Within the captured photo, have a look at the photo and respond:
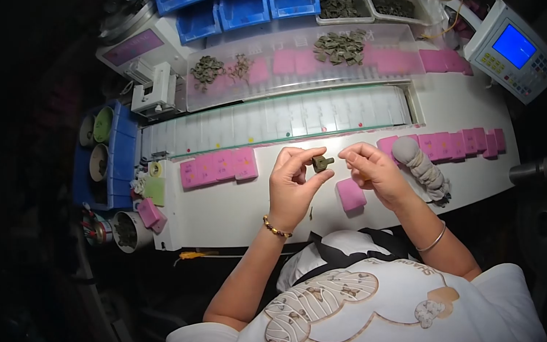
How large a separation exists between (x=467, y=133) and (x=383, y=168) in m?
0.434

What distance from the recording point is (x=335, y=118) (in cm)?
54.7

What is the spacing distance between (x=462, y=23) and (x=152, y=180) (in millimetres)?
1161

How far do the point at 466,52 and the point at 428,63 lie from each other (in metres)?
0.217

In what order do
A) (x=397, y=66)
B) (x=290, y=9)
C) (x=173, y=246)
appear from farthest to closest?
1. (x=173, y=246)
2. (x=397, y=66)
3. (x=290, y=9)

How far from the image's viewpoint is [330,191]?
53.8cm

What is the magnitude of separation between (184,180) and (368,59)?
61.8 cm

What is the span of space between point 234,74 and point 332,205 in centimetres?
40.5

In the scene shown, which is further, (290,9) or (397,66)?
(397,66)

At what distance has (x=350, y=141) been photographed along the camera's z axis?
54.0 centimetres

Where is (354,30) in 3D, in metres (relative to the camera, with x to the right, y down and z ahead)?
(0.198, -0.356, 0.456)

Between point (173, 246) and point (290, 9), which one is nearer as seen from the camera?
point (290, 9)

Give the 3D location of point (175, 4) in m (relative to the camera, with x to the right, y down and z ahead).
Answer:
(-0.237, -0.364, 0.363)

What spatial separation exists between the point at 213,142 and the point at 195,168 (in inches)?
3.36

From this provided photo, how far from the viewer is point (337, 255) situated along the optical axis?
34.9 centimetres

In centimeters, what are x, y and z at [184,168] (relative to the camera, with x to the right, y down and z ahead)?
(-24.8, -0.4, 58.4)

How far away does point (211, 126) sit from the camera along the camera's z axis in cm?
60.5

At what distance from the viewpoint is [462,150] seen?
17.83 inches

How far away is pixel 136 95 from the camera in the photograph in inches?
21.80

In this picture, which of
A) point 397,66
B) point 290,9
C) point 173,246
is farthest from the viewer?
point 173,246

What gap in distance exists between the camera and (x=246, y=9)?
53.0 centimetres

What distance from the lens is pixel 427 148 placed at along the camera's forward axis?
47.6 centimetres
